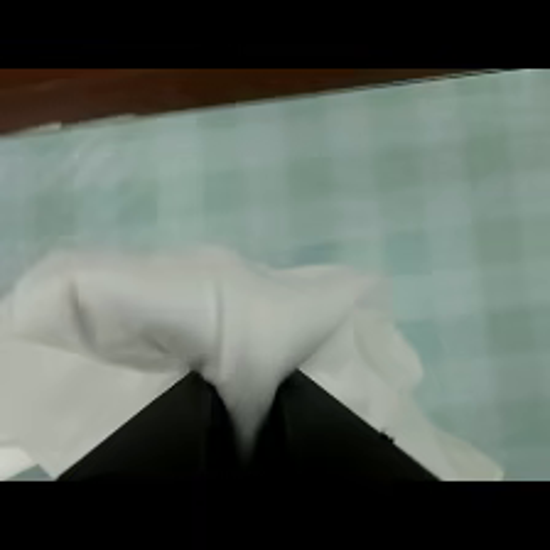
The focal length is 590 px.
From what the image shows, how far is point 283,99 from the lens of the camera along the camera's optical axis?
0.523m

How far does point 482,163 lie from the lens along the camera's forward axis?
500mm

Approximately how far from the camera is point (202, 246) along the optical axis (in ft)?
1.667

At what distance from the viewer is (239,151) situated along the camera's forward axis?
514mm

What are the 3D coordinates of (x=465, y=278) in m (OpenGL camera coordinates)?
(0.176, 0.005, -0.495)

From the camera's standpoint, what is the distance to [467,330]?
1.616 feet

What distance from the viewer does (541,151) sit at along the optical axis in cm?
49.7

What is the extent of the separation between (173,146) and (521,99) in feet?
0.985

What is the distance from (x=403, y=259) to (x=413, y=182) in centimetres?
6.6

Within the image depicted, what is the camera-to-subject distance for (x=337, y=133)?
0.510 m

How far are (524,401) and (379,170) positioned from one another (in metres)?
0.226

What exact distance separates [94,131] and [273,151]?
16.0cm

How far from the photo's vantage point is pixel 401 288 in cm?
49.9

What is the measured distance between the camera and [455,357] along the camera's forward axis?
492mm

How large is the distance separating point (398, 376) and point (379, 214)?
13.7cm

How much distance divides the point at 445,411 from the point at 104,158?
14.33 inches

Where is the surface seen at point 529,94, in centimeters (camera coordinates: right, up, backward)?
(23.2, 16.1, -50.1)

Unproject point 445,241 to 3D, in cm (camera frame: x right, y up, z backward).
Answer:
(16.0, 3.6, -49.8)
